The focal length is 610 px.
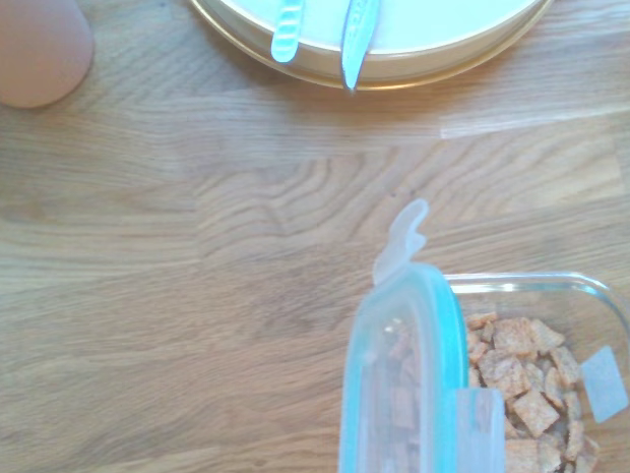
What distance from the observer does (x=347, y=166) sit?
0.363 m

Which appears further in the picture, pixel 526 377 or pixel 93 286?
pixel 93 286

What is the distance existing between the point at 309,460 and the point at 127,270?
0.146 meters

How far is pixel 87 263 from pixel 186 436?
0.367ft

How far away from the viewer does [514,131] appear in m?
0.367

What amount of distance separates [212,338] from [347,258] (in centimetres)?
8.8

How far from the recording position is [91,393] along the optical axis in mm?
336

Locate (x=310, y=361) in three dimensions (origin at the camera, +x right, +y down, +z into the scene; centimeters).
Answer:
(-0.3, 7.0, 33.9)

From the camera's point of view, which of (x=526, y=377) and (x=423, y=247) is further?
(x=423, y=247)

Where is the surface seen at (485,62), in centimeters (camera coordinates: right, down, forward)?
(10.5, -10.7, 37.7)

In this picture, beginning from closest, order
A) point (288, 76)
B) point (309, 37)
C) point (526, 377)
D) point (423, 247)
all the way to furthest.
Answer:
point (526, 377), point (309, 37), point (423, 247), point (288, 76)

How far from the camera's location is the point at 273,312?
1.130 ft

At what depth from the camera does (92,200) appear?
0.359 meters

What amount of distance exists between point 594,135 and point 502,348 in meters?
0.145

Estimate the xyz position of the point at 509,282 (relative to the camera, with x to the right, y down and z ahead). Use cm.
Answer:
(11.1, 2.6, 34.5)

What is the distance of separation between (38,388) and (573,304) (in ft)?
0.985

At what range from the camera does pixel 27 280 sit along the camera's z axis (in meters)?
0.349

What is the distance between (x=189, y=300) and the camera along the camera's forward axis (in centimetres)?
34.6

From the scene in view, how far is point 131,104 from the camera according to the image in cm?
37.1

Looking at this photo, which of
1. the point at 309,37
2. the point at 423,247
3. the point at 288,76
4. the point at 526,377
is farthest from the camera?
the point at 288,76

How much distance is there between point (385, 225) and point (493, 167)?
0.242 feet

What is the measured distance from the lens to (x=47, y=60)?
341mm

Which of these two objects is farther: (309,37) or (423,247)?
(423,247)
